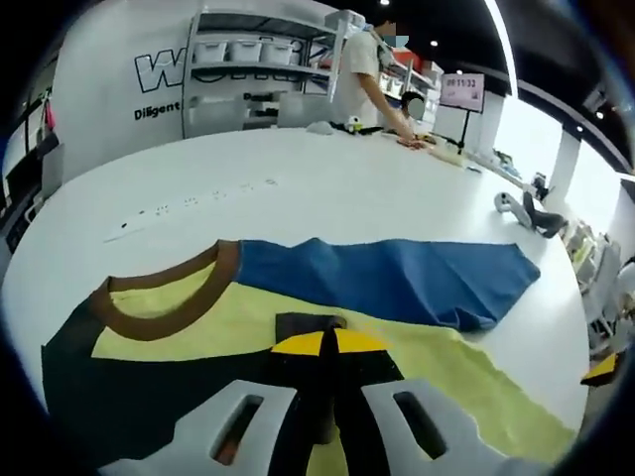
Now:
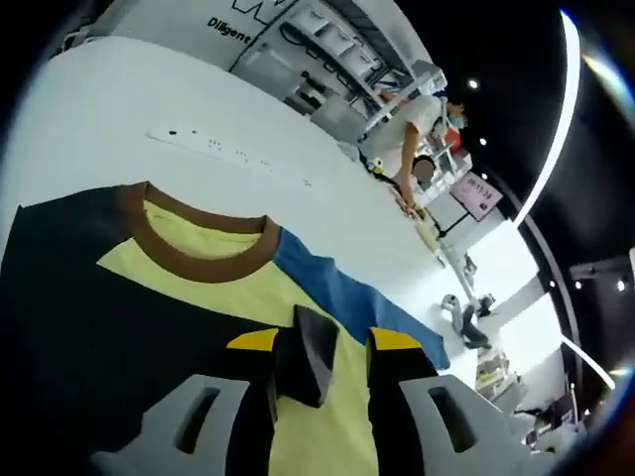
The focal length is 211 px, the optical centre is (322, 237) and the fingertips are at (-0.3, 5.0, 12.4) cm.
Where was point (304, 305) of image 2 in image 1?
[287, 312]
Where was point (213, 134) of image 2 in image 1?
[158, 202]
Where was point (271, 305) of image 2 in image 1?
[246, 329]
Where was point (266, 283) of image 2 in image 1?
[233, 306]
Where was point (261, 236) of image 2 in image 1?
[216, 263]
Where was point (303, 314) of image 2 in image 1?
[284, 324]
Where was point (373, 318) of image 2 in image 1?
[400, 274]
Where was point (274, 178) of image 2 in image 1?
[232, 200]
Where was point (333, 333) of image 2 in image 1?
[331, 331]
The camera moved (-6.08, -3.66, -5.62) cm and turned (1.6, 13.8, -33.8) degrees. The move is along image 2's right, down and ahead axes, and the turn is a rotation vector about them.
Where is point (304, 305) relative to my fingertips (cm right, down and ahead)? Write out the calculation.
Same point in image 1: (287, 312)
Lens distortion: small
With the camera's turn undone = (287, 312) rotated by (-1.6, -13.8, 33.8) degrees = (191, 275)
Shift in x = 191 - 304 = -113 px
Pixels from centre = 191 - 322 = -131 px
Depth = (focal length * move right - pixels from centre * move ahead) / shift = (211 * (-6.08) - (-131) * (-5.62)) / (-113) = (-1282.88 - 736.22) / (-113) = -2019.1 / (-113) = 17.9 cm
Right of the camera ~ -1.6 cm
Down from the camera ~ 6.0 cm
Offset = (right, down, depth) - fingertips = (-1.6, 6.0, 17.9) - (-0.3, 5.0, 12.4) = (-1.3, 1.0, 5.5) cm
Between the fingers? no
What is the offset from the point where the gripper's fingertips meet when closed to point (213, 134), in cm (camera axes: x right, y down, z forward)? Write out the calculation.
Same point in image 1: (158, 202)
Lens distortion: too large to triangulate
Estimated depth ~ 23.5 cm
Right of the camera ~ -14.9 cm
Down from the camera ~ -14.1 cm
Offset = (right, down, depth) - fingertips = (-14.9, -14.1, 23.5) - (-0.3, 5.0, 12.4) = (-14.6, -19.1, 11.1) cm
Between the fingers? no
